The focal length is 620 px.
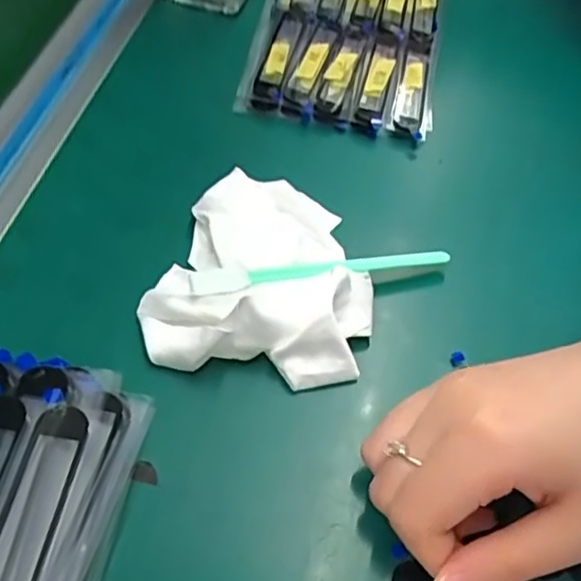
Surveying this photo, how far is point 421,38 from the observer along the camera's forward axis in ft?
1.317

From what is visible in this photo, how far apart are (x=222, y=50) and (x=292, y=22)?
4.6 centimetres

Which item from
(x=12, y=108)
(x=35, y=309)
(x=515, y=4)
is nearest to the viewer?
(x=35, y=309)

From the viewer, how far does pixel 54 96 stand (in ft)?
1.176

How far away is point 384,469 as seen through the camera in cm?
20.8

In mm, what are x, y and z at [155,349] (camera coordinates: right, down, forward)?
(-55, 26, 260)

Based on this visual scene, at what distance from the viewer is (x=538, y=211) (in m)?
0.564

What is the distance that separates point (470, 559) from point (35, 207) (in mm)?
248

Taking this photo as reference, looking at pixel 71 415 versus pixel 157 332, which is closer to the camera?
pixel 71 415

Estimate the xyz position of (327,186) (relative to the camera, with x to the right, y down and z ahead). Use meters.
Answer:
(0.037, -0.095, 0.619)

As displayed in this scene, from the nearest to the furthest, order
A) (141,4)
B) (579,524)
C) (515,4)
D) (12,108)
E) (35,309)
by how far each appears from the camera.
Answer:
1. (579,524)
2. (35,309)
3. (12,108)
4. (141,4)
5. (515,4)

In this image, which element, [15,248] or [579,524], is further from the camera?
[15,248]

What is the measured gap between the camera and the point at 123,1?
0.404m

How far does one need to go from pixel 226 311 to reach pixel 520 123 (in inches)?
14.89

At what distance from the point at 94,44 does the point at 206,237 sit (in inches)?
6.15

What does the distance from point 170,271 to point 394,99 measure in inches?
6.66

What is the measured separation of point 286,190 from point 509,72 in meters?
0.291

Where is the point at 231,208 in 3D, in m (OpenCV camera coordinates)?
(-0.027, -0.036, 0.310)

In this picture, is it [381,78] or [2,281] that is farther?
[381,78]

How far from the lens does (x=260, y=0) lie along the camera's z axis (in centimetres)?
41.9

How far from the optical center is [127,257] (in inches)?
11.79

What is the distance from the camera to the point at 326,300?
0.843 feet

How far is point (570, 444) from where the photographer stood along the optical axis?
0.180 m
